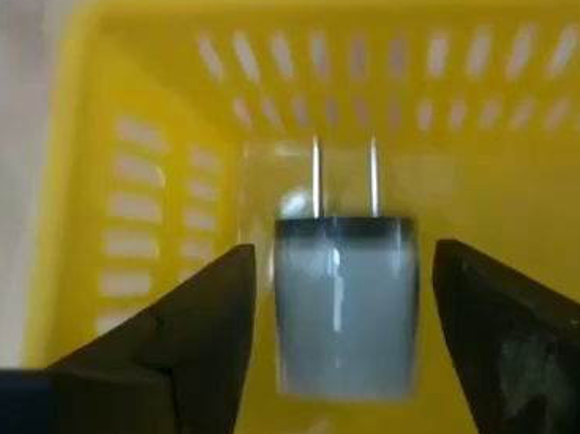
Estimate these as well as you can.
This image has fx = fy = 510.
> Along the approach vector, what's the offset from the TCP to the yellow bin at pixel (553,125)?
0.016 metres
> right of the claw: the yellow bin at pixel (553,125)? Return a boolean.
true
